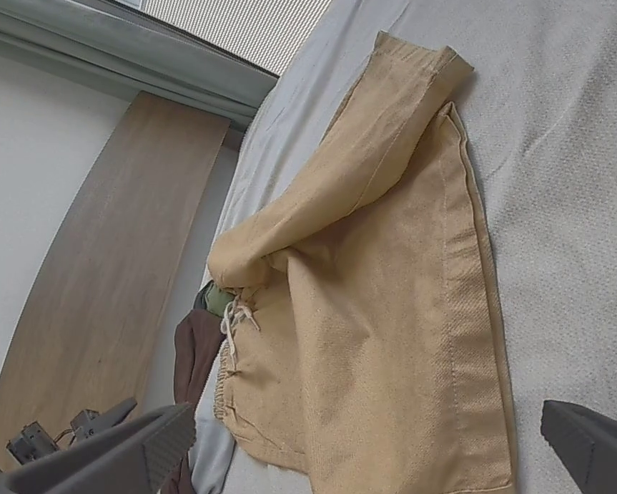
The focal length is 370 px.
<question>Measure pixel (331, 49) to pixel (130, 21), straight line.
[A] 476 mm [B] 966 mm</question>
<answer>[B]</answer>
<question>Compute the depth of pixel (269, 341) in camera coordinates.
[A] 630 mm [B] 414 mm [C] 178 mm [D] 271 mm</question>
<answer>[B]</answer>
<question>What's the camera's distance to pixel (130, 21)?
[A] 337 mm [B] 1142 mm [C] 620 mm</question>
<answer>[B]</answer>
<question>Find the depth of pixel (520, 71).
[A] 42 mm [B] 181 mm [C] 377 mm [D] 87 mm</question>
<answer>[B]</answer>
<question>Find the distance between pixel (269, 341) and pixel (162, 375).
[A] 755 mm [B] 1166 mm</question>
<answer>[A]</answer>
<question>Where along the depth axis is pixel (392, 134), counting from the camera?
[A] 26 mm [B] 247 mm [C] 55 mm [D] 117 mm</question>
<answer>[B]</answer>
